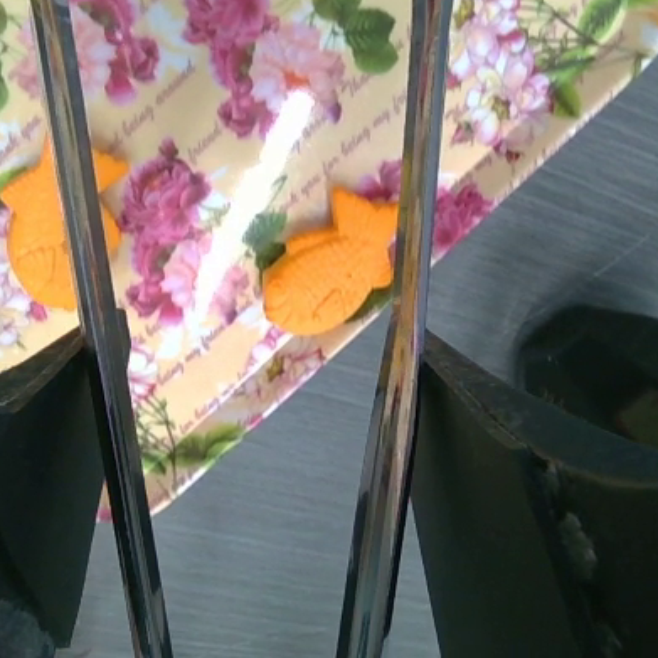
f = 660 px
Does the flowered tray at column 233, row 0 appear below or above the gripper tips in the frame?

above

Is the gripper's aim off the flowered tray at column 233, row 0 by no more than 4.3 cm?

yes

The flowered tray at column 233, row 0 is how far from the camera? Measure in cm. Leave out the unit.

21.0

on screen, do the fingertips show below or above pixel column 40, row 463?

above

